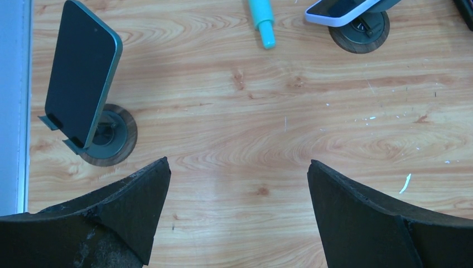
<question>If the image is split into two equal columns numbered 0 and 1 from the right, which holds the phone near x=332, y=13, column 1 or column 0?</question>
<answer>Column 0</answer>
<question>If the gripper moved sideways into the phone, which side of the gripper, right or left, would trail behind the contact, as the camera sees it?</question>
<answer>Left</answer>
